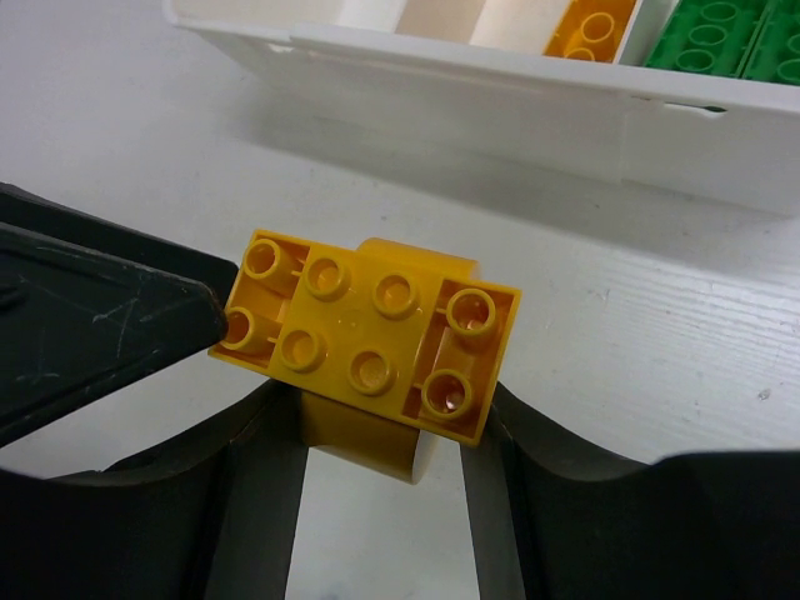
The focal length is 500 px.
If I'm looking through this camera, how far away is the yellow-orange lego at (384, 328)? 9.9 cm
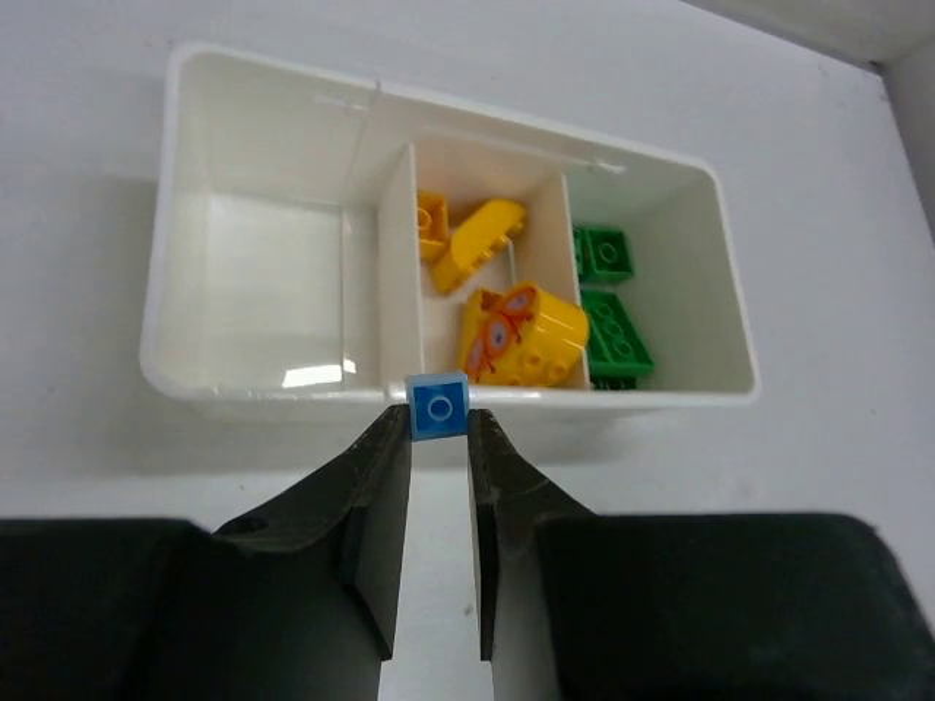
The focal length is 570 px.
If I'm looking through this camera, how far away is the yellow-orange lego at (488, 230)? 32.0 cm
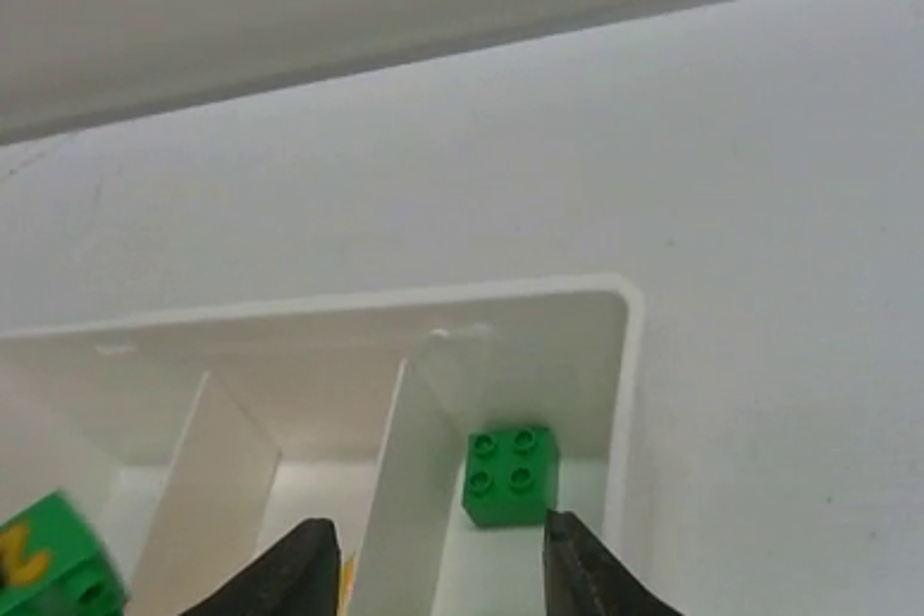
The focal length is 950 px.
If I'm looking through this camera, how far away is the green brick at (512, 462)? 35.0 cm
